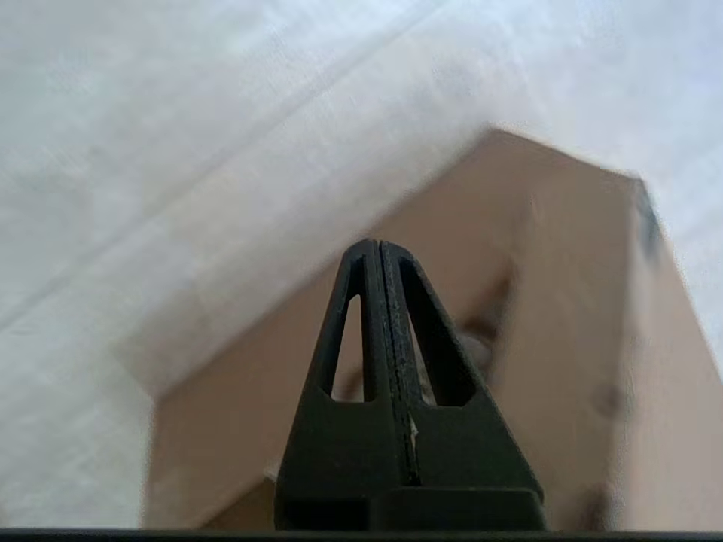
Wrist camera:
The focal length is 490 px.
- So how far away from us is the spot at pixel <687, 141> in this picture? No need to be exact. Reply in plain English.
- The spot at pixel <687, 141> sits 368mm from the camera.
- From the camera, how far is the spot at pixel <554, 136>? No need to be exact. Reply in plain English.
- The spot at pixel <554, 136> lies at roughly 351mm from the camera.
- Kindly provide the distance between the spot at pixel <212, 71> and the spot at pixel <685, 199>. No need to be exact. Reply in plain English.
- The segment joining the spot at pixel <212, 71> and the spot at pixel <685, 199> has a length of 371mm.
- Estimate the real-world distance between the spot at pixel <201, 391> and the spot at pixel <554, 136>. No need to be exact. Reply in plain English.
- The direct distance between the spot at pixel <201, 391> and the spot at pixel <554, 136> works out to 301mm.
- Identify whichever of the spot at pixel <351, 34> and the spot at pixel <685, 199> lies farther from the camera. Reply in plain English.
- Ranking the spot at pixel <351, 34> and the spot at pixel <685, 199> by depth, the farther comes out as the spot at pixel <685, 199>.
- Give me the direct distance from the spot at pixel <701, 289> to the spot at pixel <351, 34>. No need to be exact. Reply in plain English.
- Taking depth into account, the spot at pixel <701, 289> and the spot at pixel <351, 34> are 331mm apart.
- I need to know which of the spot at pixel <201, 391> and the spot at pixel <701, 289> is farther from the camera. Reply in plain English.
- In terms of distance to the camera, between the spot at pixel <201, 391> and the spot at pixel <701, 289> the larger belongs to the spot at pixel <701, 289>.
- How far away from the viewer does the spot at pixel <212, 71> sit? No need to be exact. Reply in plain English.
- The spot at pixel <212, 71> appears at a camera distance of 271mm.
